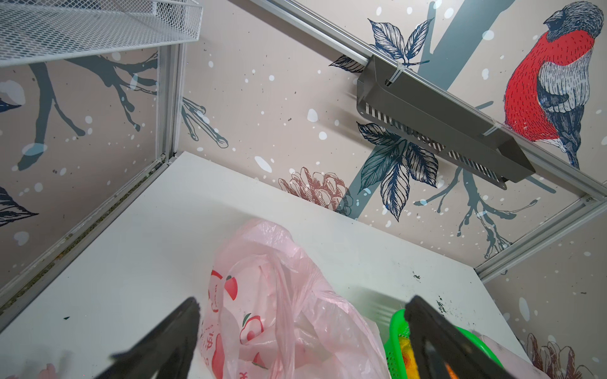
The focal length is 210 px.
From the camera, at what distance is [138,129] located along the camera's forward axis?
49.7cm

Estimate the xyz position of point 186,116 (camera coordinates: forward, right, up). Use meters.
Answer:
(0.588, -0.320, 0.177)

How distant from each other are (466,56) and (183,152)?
757 millimetres

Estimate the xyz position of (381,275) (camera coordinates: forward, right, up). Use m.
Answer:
(0.601, 0.223, -0.238)

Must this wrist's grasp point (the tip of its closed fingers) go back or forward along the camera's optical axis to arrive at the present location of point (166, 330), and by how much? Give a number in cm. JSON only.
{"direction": "back", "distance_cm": 2.1}

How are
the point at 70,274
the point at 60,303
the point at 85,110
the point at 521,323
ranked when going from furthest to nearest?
the point at 521,323, the point at 85,110, the point at 70,274, the point at 60,303

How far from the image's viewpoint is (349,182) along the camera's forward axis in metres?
0.69

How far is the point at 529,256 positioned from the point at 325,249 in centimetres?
74.3

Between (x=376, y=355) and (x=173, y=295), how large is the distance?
0.33 metres

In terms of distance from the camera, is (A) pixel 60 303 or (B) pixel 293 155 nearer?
(A) pixel 60 303

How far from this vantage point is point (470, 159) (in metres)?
0.44

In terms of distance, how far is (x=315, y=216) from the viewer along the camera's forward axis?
2.173 ft

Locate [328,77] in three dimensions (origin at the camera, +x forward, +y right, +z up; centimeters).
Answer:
(52.4, 6.5, 24.8)

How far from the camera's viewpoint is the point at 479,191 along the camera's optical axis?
2.220 feet

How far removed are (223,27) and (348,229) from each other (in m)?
0.61

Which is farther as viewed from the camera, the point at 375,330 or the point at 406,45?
the point at 406,45

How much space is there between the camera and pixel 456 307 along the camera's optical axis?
0.64 meters

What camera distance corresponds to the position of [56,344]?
0.27 meters

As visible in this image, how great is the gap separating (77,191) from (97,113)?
14.1cm

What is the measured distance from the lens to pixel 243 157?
650 millimetres

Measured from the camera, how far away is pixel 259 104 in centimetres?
56.6

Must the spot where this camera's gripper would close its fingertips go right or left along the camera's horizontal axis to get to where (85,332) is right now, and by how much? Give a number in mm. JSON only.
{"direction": "left", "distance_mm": 296}

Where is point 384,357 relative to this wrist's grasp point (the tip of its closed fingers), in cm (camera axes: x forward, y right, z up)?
(18.8, 11.0, -16.3)

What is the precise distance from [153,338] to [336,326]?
0.29m

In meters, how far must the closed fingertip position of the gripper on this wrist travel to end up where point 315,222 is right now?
0.56

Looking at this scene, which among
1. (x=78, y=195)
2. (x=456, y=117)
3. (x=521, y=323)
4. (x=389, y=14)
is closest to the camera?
(x=78, y=195)

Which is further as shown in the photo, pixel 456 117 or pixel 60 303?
pixel 456 117
